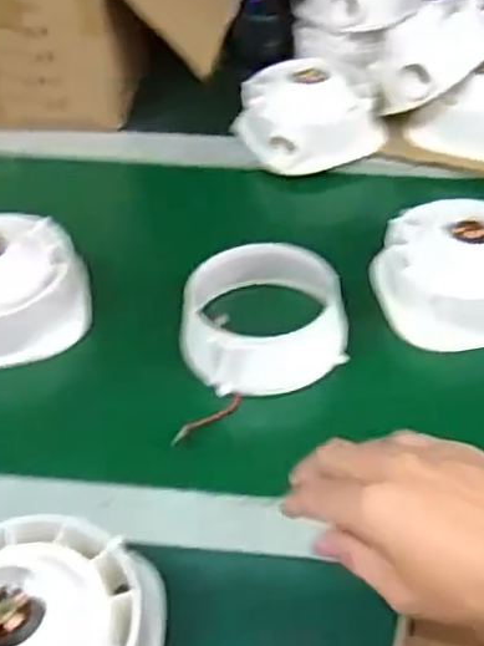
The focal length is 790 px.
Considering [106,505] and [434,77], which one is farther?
[434,77]

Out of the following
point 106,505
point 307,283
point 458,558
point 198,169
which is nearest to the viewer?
point 458,558

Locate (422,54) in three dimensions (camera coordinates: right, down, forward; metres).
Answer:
(0.174, -0.260, 0.753)

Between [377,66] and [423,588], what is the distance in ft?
1.975

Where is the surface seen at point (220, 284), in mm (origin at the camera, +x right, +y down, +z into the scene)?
(-16, -29, 600)

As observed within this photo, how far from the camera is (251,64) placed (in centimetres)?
89.8

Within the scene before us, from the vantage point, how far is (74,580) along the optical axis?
1.392ft

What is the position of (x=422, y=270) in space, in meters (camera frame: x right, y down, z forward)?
(0.145, -0.042, 0.626)

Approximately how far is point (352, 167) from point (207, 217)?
7.02 inches

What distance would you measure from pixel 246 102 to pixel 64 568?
524mm

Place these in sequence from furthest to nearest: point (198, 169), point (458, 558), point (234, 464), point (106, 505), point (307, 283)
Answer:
point (198, 169), point (234, 464), point (307, 283), point (106, 505), point (458, 558)

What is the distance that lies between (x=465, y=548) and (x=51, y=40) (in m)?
0.659

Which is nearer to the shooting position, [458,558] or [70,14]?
[458,558]

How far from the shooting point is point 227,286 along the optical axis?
604 mm

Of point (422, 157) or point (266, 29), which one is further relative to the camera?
point (266, 29)

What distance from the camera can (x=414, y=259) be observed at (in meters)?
0.630

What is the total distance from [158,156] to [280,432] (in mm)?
346

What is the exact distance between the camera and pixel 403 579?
0.326m

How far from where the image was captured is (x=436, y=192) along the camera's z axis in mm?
854

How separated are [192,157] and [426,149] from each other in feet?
0.852

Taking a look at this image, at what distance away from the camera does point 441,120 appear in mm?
779

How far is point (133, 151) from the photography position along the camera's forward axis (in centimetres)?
88.0

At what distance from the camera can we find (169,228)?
900 mm
